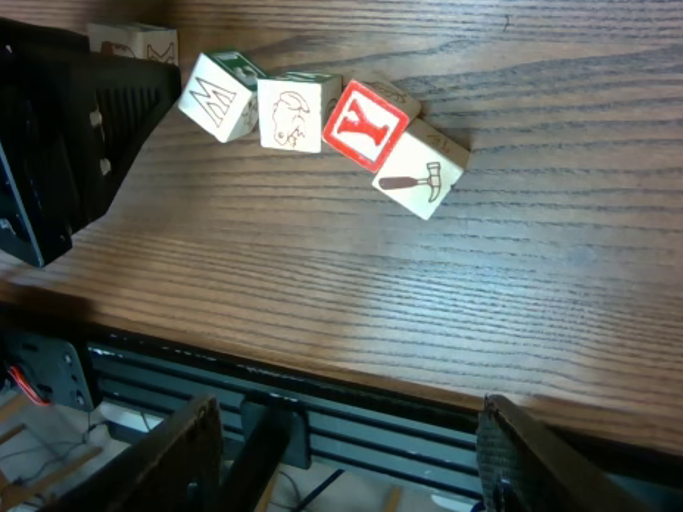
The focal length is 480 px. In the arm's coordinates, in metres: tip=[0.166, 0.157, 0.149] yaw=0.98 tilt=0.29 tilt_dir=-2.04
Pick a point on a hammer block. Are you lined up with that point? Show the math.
Hammer block: at (421, 171)
Going straight down, the gripper lands at: (434, 196)
Gap right in the image ≈ -0.007 m
Gap up in the image ≈ 0.010 m
Image right, in the arm's axes = (cos(yaw), sin(yaw)) = (cos(0.98), sin(0.98)) = (0.557, 0.830)
Image up, in the arm's axes = (-sin(yaw), cos(yaw)) = (-0.830, 0.557)
Move = gap right * image right + gap up * image up = -0.007 * (0.557, 0.830) + 0.010 * (-0.830, 0.557) = (-0.012, 0.000) m
Goal = tip + move = (0.166, 0.157) + (-0.012, 0.000) = (0.154, 0.157) m
Distance to move = sqrt((-0.012)^2 + 0.000^2) = 0.012 m
Lined up (within 0.02 m)? 0.012 < 0.02, so yes
